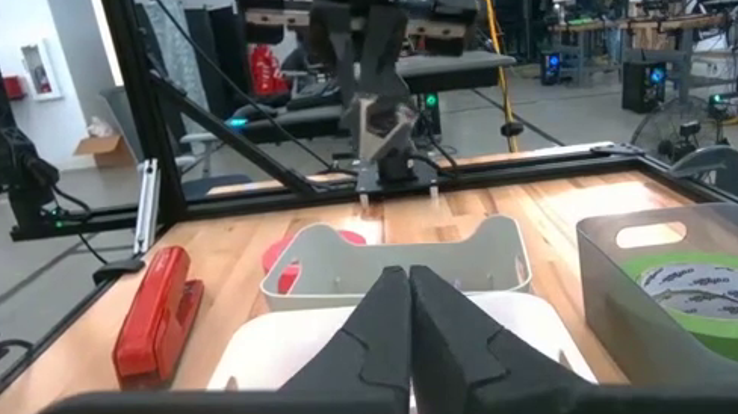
**What distance is the spot at column 17, row 6 from the camera at? (in meters)**
Approximately 4.26 m

**From where the camera stands, is the spot at column 49, row 253 or the spot at column 465, row 41 closer?**
The spot at column 465, row 41

**Say which is nearer to the lens: the spot at column 18, row 182 or the spot at column 475, row 85.**
The spot at column 18, row 182

**Judging from the image, how far is the spot at column 18, row 182 from the spot at column 345, row 266? (in meters)**
Approximately 0.60 m

**How far into the scene is the spot at column 345, row 266, counting from the camera? (in meters)**
Approximately 0.47 m

**I'd like the distance from the camera to the spot at column 564, row 80. (in meters)**
Approximately 5.63 m

